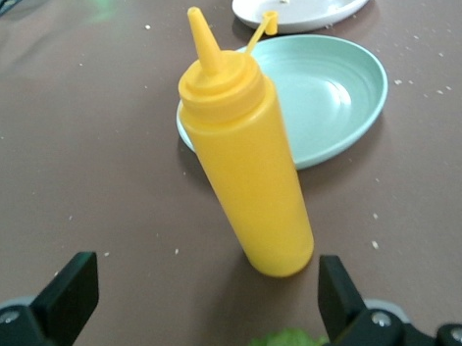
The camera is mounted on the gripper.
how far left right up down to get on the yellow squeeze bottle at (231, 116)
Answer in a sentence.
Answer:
Before approaching the yellow squeeze bottle, the arm must first move 8 mm to the right and 64 mm up.
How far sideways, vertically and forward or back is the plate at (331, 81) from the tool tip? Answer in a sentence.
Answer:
In gripper coordinates, the offset from the fingertips to the plate at (331, 81) is 108 mm to the right, 78 mm up and 228 mm forward.
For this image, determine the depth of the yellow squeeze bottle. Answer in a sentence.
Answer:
The distance between the camera and the yellow squeeze bottle comes out to 160 mm.
